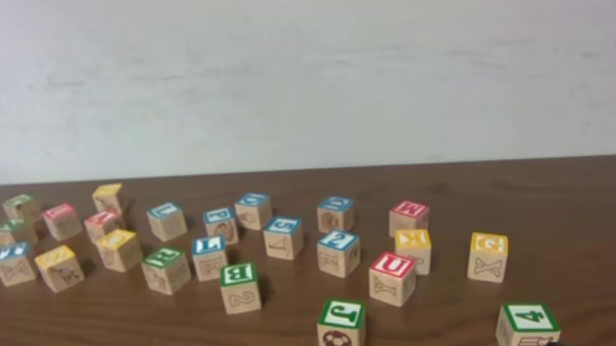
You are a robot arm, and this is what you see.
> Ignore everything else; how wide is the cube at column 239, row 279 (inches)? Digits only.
1.1
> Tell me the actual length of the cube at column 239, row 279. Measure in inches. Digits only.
1.6
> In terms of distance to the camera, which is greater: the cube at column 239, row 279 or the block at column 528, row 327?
cube
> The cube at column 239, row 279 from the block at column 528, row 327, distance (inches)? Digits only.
8.6
